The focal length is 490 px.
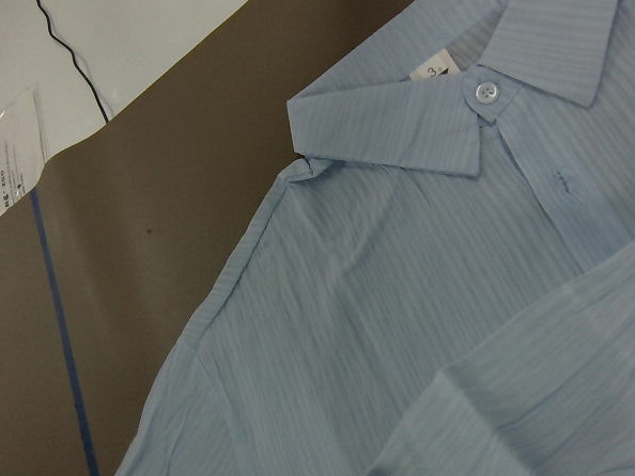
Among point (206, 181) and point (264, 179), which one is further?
point (206, 181)

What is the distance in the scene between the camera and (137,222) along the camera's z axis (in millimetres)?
402

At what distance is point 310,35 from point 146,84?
0.992 ft

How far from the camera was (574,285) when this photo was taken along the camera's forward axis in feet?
0.73

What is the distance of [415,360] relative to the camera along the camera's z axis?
10.90 inches

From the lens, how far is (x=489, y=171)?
275 millimetres

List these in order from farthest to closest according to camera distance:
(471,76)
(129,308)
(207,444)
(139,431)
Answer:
(129,308), (139,431), (207,444), (471,76)

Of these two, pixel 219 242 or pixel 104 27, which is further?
pixel 104 27

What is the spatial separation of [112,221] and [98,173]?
50 millimetres

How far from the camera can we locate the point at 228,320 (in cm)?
34.4

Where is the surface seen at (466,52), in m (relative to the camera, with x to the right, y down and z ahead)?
(0.087, -0.109, 0.290)

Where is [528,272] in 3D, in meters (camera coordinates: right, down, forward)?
(0.110, 0.018, 0.257)

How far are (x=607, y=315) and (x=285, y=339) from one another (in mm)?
184

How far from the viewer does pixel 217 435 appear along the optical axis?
33.4cm

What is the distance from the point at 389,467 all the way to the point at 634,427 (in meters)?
0.11

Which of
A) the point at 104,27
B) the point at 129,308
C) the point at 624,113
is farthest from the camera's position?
the point at 104,27

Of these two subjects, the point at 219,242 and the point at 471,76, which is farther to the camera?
the point at 219,242

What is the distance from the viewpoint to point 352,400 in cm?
29.1

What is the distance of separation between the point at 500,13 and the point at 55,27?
0.64 m

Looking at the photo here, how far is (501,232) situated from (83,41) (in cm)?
61.2

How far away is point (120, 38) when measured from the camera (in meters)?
0.61

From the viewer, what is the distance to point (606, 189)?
24.5cm

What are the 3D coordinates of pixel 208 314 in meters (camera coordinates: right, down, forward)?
(-0.078, 0.055, 0.353)
